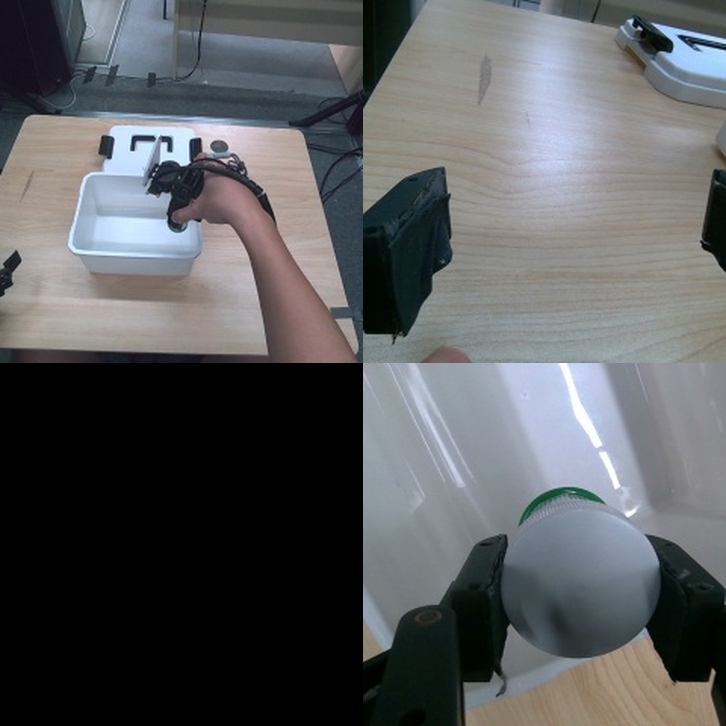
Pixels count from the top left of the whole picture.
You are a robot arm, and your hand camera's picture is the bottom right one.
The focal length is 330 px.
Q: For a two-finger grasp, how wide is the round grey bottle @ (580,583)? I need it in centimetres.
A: 4.0 centimetres
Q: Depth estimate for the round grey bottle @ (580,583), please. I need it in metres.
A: 0.083 metres
